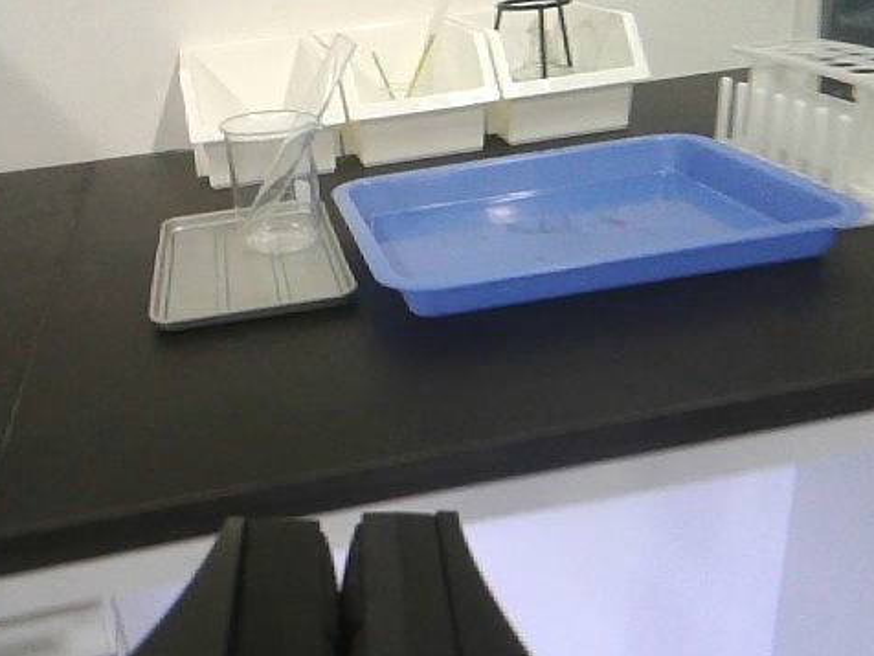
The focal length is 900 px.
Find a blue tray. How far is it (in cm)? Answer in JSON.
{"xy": [520, 228], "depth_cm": 72.1}
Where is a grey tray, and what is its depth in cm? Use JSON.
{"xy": [210, 258], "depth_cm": 73.4}
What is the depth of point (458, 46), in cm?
97.5
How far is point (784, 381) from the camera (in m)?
0.474
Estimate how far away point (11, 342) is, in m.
0.627
